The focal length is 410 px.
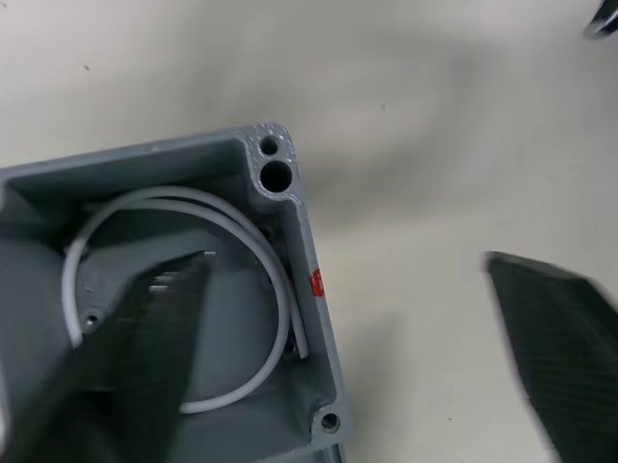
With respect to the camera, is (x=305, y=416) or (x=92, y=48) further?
(x=92, y=48)

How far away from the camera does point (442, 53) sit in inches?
5.79

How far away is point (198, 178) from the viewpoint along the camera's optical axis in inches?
4.62

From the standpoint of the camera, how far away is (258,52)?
0.14 m

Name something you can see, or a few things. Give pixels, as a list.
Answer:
- grey box (232,333)

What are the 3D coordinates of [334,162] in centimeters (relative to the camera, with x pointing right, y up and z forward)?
(0.9, 2.3, 13.8)

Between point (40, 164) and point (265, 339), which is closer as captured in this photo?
point (40, 164)

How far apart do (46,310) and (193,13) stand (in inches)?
3.90

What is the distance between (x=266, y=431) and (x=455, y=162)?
10.6 centimetres

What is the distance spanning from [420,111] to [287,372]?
0.10m

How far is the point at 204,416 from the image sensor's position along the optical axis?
0.379 ft

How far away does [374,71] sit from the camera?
14.2 centimetres

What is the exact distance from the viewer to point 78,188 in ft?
0.33

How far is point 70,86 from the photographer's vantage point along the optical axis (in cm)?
12.4

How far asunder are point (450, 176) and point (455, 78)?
36mm

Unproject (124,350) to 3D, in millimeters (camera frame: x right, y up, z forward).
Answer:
(-29, -19, 65)

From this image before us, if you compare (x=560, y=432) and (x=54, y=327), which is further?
(x=54, y=327)

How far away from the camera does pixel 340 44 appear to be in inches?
5.53
